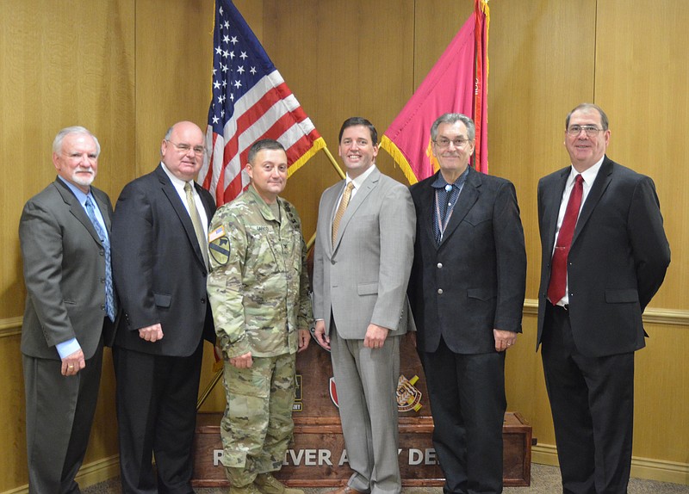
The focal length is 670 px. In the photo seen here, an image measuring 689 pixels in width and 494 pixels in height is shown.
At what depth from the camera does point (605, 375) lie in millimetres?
2684

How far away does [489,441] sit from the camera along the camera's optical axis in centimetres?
290

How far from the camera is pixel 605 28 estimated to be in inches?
140

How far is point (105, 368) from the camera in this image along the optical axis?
3.47 m

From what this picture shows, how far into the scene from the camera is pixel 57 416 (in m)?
2.76

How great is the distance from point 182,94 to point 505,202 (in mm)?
2058

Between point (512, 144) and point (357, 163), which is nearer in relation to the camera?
point (357, 163)

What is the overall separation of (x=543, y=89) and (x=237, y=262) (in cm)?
202

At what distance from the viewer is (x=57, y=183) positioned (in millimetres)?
2779

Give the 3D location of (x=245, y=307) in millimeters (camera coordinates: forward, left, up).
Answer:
(2967, 435, -268)

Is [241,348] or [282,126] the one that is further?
[282,126]

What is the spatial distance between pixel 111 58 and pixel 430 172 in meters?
1.74

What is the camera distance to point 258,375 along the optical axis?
2984mm

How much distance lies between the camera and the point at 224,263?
2877mm

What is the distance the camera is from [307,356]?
339 cm

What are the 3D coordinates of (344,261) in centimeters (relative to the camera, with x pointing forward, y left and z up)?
(299, 0, -6)

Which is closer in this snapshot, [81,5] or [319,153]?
[81,5]

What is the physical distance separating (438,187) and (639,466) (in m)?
1.95

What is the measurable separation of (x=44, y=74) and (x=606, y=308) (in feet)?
8.78

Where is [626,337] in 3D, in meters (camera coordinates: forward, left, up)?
(2.66, -1.12, -0.36)

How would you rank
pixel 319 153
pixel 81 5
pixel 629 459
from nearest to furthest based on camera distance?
pixel 629 459
pixel 81 5
pixel 319 153

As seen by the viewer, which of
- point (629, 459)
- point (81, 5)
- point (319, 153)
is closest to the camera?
point (629, 459)

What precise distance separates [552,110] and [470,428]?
6.04 ft
